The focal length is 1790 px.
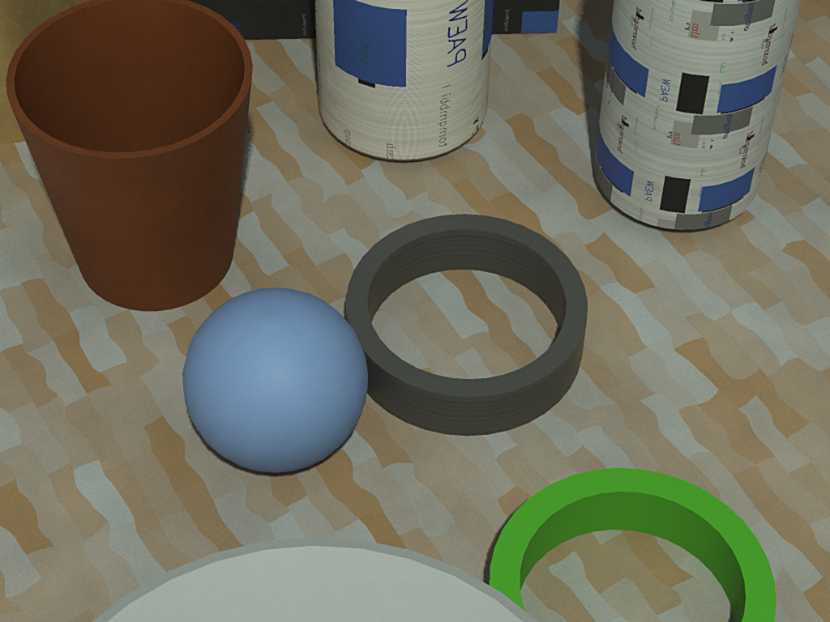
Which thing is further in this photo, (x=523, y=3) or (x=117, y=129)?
(x=523, y=3)

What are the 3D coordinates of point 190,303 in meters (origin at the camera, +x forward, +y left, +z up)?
(0.712, 0.090, 0.003)

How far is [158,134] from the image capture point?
2.376 ft

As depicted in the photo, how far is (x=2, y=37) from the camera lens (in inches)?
28.61

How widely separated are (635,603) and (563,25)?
1.014 ft

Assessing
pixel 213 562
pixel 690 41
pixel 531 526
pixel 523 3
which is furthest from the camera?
pixel 523 3

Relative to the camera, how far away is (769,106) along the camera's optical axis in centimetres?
69.9

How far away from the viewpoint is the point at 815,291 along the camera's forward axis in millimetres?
720

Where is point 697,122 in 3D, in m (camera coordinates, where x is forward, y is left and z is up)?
(0.687, -0.109, 0.073)

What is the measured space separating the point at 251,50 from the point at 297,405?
0.25 meters

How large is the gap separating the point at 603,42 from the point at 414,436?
9.50 inches

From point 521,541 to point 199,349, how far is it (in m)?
0.13

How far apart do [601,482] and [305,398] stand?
0.357ft

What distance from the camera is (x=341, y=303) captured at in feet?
2.34

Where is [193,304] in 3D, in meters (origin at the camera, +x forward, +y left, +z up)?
(0.712, 0.088, 0.003)

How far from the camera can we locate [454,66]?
0.73 metres

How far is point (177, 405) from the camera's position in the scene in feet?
2.23

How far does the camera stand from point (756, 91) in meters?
0.68

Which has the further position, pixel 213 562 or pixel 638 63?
pixel 638 63

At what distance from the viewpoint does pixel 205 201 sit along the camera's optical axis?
66.5 cm

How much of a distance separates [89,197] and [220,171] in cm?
4.8

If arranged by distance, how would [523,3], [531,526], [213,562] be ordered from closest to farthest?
[213,562]
[531,526]
[523,3]
